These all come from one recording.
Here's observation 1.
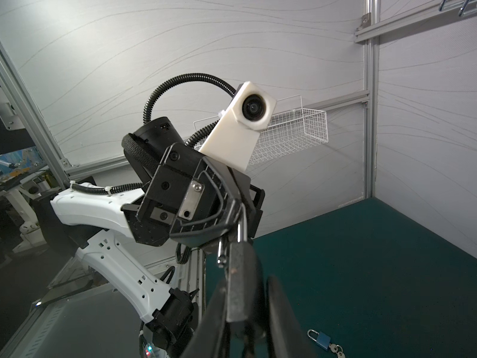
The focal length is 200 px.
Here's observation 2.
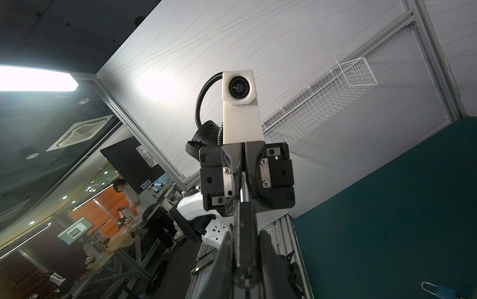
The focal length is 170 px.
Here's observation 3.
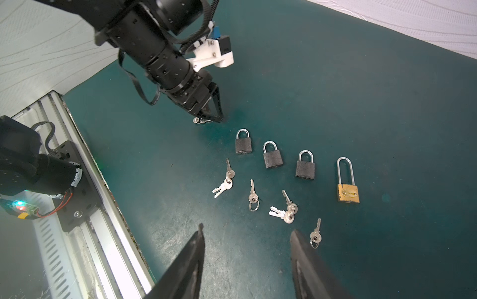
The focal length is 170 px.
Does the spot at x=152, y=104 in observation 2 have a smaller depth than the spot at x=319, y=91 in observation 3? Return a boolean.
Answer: False
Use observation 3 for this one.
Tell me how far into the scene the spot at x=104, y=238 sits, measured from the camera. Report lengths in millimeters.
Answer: 297
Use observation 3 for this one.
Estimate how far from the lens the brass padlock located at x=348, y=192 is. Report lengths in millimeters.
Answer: 268
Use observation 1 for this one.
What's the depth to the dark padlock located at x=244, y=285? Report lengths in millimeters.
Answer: 81
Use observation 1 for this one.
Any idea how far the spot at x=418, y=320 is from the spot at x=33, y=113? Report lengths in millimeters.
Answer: 1054
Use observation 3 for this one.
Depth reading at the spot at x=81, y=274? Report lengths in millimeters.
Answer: 275
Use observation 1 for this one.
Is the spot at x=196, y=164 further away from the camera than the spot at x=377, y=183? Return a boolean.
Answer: False
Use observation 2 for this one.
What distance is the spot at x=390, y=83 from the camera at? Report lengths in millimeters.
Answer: 614
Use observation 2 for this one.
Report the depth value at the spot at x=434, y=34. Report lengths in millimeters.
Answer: 543
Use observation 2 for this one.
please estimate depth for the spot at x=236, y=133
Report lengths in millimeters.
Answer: 195
